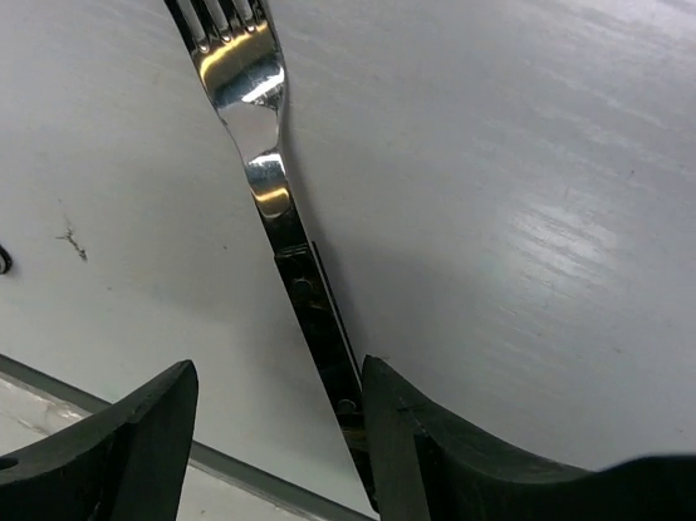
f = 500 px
[request] How far sideways must you move the gripper to be aligned with the fork seen at [269, 201] in cm?
[reply] 0.2 to the left
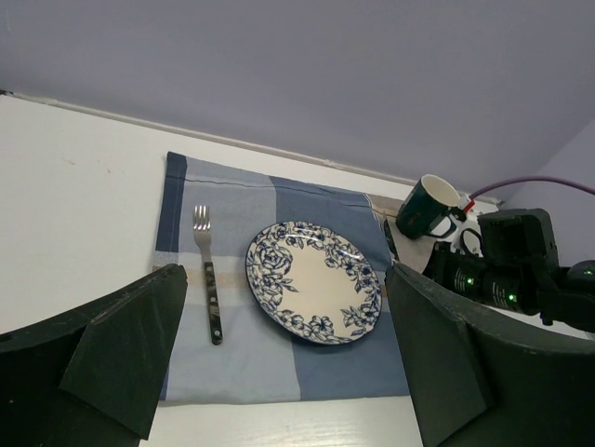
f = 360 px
[request] How far sideways must you move the gripper to be aligned with the fork seen at [209, 280] in cm?
[reply] 11.3 to the left
